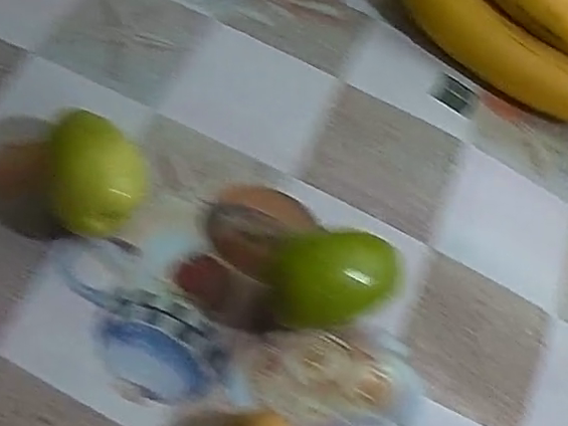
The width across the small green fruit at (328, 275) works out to 3 centimeters.
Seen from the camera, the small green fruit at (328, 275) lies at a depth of 21 centimeters.
